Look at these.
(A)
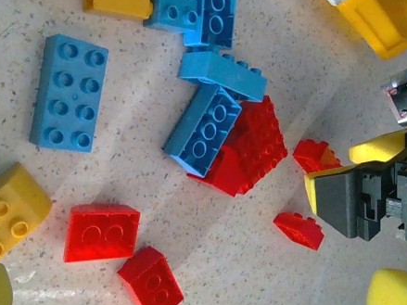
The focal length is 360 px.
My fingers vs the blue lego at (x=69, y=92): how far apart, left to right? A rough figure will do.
Left 68 mm.
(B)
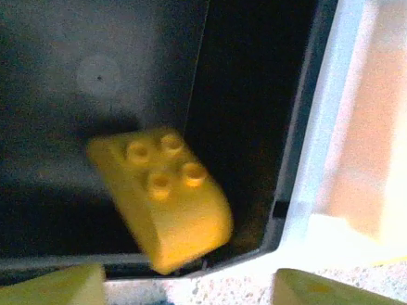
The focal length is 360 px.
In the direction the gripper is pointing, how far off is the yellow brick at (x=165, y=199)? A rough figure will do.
47 mm.
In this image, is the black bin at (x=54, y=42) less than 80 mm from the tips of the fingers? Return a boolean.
False
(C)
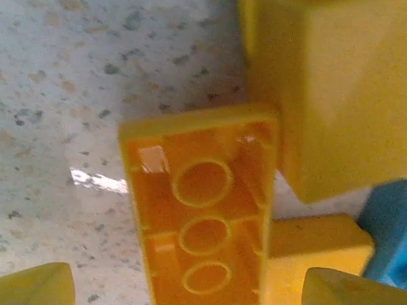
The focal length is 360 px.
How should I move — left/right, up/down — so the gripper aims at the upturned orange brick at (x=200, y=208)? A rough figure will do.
Right 3 mm, then up 24 mm.
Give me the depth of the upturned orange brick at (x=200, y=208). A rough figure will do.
82 mm.
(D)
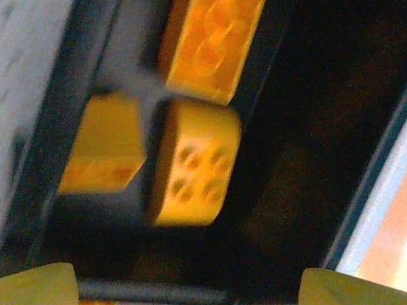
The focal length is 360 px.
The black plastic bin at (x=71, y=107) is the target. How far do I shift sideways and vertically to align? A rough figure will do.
Left 27 mm, then up 45 mm.
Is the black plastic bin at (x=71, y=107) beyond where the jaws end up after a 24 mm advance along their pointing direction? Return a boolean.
False
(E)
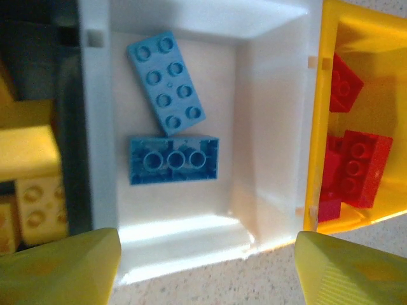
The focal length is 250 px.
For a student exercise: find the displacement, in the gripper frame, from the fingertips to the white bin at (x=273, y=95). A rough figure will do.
Right 43 mm, then up 32 mm, then forward 96 mm.
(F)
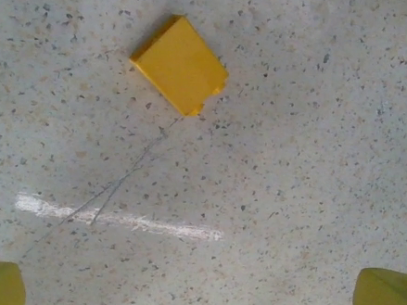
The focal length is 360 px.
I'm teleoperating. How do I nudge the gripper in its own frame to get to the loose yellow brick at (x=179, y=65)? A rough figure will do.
Left 4 mm, then up 32 mm, then forward 104 mm.
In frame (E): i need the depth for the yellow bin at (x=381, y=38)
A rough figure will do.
176 mm.
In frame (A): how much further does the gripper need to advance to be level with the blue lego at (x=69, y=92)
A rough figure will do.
130 mm.
